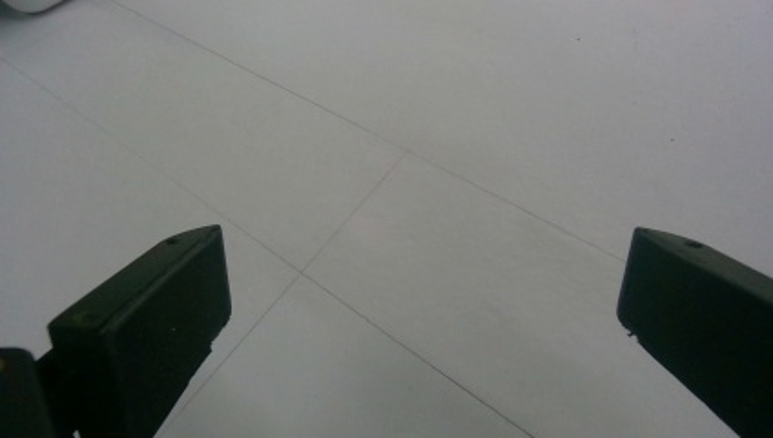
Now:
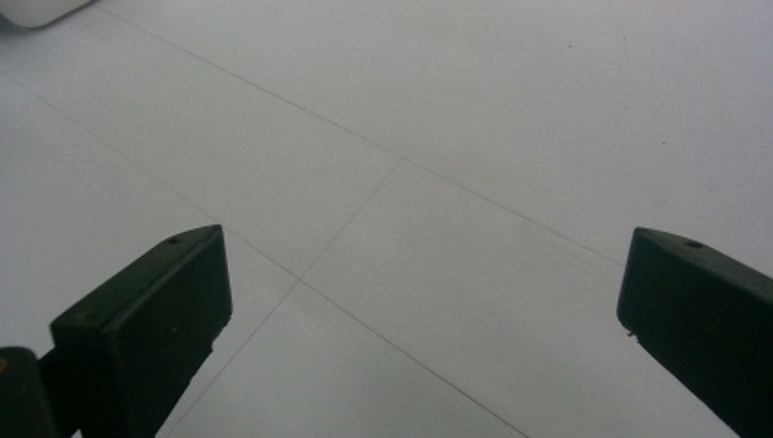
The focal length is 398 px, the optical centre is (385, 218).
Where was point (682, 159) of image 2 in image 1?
[690, 156]
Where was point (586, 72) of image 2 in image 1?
[593, 66]
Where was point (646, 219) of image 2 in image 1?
[651, 217]
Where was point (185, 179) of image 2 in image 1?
[185, 170]
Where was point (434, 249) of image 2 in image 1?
[437, 243]
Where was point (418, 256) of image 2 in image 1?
[421, 251]
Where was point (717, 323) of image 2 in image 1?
on the gripper
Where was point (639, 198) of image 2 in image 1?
[645, 195]
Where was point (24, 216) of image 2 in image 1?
[24, 204]
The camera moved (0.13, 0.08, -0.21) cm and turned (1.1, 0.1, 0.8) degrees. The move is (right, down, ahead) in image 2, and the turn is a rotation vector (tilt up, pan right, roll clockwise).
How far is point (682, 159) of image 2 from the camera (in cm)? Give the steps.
Match in image 1: (690, 156)
Lens distortion: small
Without the rotation = (690, 156) rotated by (-1.1, -0.1, -0.8) degrees = (687, 160)
Shift in x = 687 - 682 = 5 px, too small to triangulate
Depth ~ 22.1 cm
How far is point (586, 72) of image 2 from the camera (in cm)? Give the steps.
Match in image 1: (593, 66)
Lens distortion: small
Without the rotation = (593, 66) rotated by (-1.1, -0.1, -0.8) degrees = (589, 72)
Shift in x = 589 - 586 = 3 px, too small to triangulate
Depth ~ 26.4 cm
